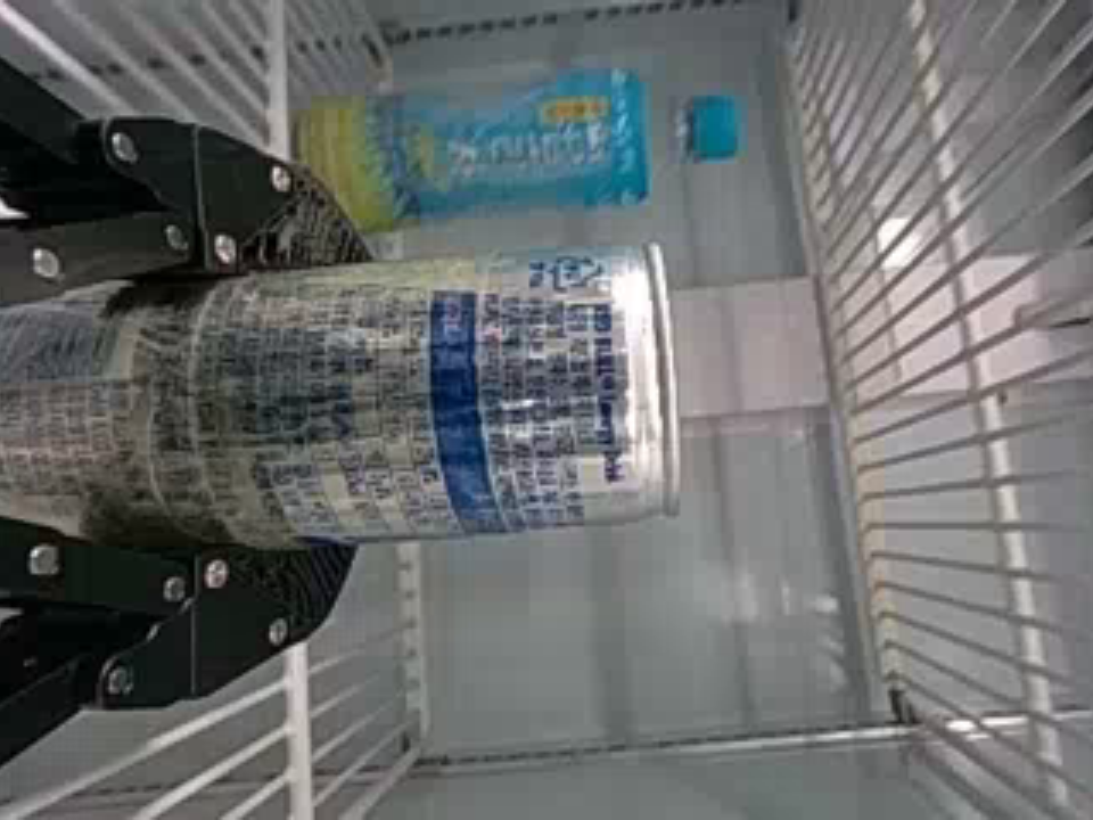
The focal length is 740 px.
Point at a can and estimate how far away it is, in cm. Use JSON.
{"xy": [343, 404], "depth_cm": 12.8}
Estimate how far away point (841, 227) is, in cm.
44.3
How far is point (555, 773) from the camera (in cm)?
39.9
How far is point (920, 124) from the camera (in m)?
0.309
